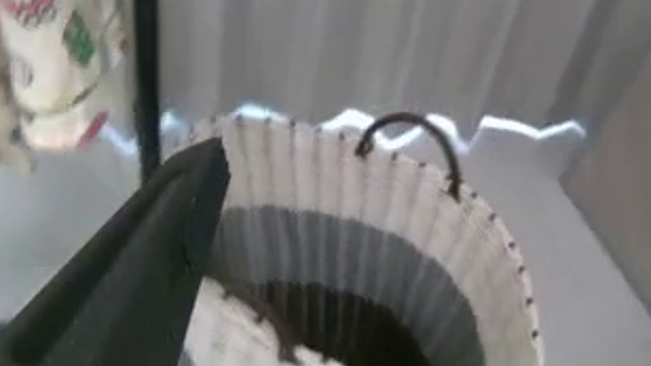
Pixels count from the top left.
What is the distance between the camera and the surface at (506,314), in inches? 33.5 in
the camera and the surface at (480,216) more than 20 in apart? Yes
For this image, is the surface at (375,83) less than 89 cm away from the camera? No
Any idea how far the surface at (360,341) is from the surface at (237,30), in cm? 70.7 cm
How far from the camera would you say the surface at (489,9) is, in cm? 156.2 cm
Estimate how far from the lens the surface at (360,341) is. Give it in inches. 41.7 in
